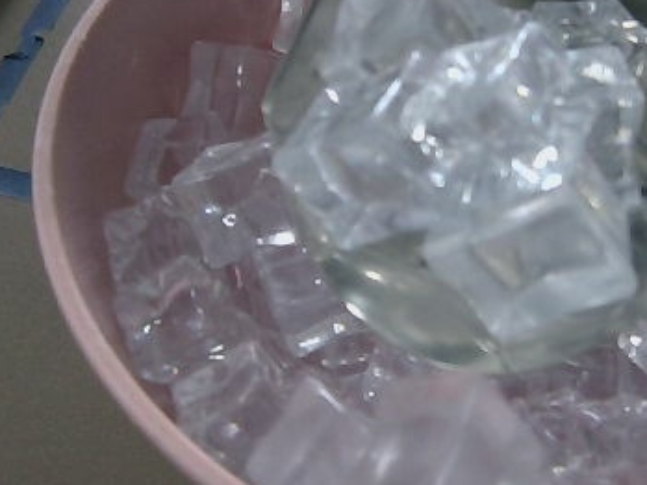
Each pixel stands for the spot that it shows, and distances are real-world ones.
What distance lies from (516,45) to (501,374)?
0.246 ft

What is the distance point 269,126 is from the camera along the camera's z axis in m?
0.15

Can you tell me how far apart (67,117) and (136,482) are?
9.8 centimetres

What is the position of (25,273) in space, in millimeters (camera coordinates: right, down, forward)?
(-87, 8, 262)

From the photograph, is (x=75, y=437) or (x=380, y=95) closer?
(x=380, y=95)

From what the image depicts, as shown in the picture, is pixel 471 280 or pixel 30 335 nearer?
pixel 471 280

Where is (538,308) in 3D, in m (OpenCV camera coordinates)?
(0.043, 0.013, 0.172)

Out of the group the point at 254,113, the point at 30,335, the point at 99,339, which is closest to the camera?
the point at 99,339

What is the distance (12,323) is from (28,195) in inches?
1.69

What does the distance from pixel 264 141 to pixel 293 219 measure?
3.06 inches

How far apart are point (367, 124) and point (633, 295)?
7.2 centimetres

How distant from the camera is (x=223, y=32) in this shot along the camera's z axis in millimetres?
233

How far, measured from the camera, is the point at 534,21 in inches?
5.73

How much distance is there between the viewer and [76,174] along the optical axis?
7.69 inches

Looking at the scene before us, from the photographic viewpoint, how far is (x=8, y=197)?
0.28 metres

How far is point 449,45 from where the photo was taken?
0.14 metres

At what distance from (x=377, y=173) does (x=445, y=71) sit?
0.066 ft

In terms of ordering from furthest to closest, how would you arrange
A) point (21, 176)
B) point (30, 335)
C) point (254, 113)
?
point (21, 176) → point (30, 335) → point (254, 113)

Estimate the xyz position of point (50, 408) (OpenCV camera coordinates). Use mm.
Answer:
(-72, 44, 242)

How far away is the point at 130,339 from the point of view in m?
0.18

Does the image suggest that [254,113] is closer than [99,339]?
No

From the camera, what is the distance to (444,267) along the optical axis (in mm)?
171

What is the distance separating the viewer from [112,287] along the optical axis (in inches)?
7.49
